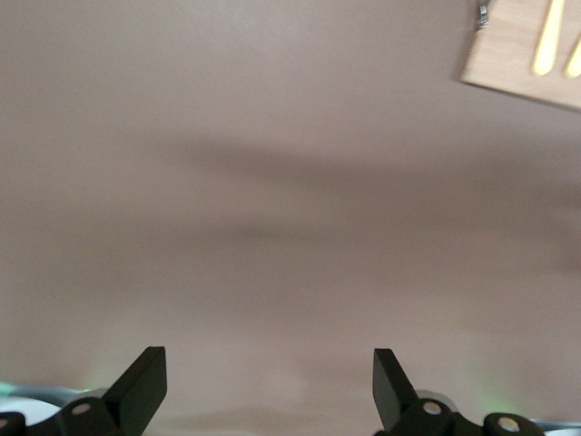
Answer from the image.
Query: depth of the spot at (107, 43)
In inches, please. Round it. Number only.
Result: 15
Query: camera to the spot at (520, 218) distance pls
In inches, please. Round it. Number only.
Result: 21
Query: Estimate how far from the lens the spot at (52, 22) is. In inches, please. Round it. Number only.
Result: 15
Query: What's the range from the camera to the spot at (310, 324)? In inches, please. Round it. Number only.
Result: 23
